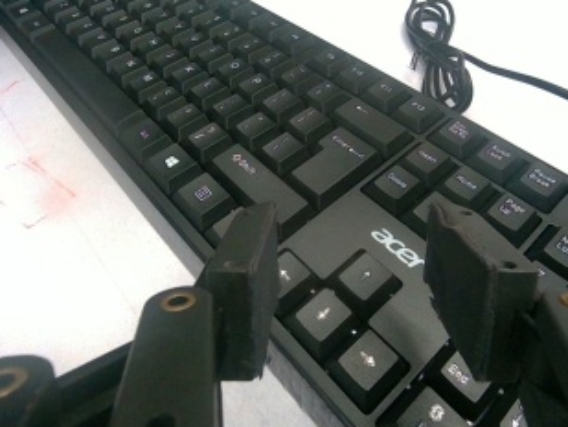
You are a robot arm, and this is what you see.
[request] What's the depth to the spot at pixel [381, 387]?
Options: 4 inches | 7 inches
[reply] 4 inches
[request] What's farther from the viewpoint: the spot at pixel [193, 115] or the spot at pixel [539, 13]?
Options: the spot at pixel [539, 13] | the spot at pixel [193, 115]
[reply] the spot at pixel [539, 13]
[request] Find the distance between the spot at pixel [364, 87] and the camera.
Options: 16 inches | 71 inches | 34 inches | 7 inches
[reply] 7 inches
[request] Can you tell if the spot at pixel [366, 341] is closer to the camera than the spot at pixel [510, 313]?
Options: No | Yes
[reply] No
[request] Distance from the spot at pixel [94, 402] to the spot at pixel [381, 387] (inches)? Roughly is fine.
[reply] 3 inches
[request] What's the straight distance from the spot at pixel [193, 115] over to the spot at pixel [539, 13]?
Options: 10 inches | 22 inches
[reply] 10 inches
